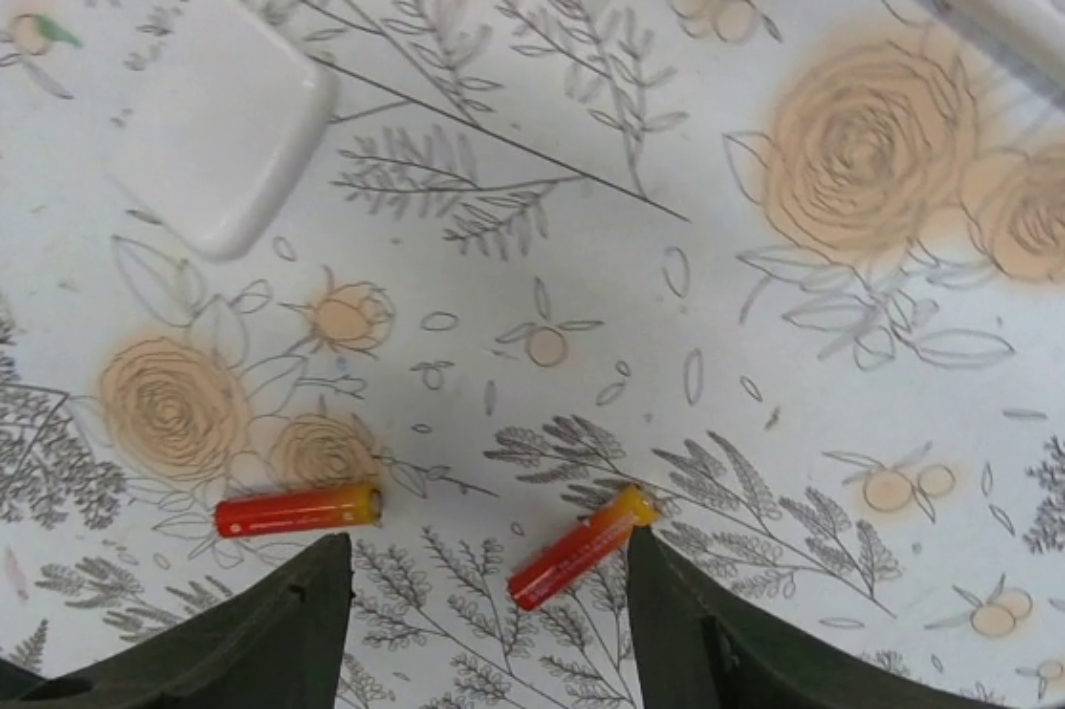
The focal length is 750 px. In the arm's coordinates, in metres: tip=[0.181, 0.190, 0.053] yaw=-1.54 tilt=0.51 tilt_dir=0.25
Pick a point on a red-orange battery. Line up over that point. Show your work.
Red-orange battery: at (352, 505)
Going straight down, the gripper lands at: (512, 470)
Gap right in the picture: about -0.038 m
Gap up in the picture: about -0.008 m
Picture right, in the arm's axes = (cos(yaw), sin(yaw)) = (cos(-1.54), sin(-1.54)) = (0.031, -1.000)
Picture up, in the arm's axes = (-sin(yaw), cos(yaw)) = (1.000, 0.031)
Move = gap right * picture right + gap up * picture up = -0.038 * (0.031, -1.000) + (-0.008) * (1.000, 0.031) = (-0.009, 0.038) m
Target = tip + move = (0.181, 0.190) + (-0.009, 0.038) = (0.172, 0.228) m
Distance to move = sqrt((-0.009)^2 + 0.038^2) = 0.039 m
Lined up before the move (within 0.02 m)? 0.039 >= 0.02, so no
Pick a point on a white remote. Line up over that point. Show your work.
White remote: at (1054, 27)
Going straight down, the gripper lands at: (512, 470)
Gap right in the picture: about 0.096 m
Gap up in the picture: about 0.094 m
Picture right, in the arm's axes = (cos(yaw), sin(yaw)) = (cos(-1.54), sin(-1.54)) = (0.031, -1.000)
Picture up, in the arm's axes = (-sin(yaw), cos(yaw)) = (1.000, 0.031)
Move = gap right * picture right + gap up * picture up = 0.096 * (0.031, -1.000) + 0.094 * (1.000, 0.031) = (0.097, -0.093) m
Target = tip + move = (0.181, 0.190) + (0.097, -0.093) = (0.278, 0.097) m
Distance to move = sqrt(0.097^2 + (-0.093)^2) = 0.134 m
Lined up before the move (within 0.02 m)? 0.134 >= 0.02, so no
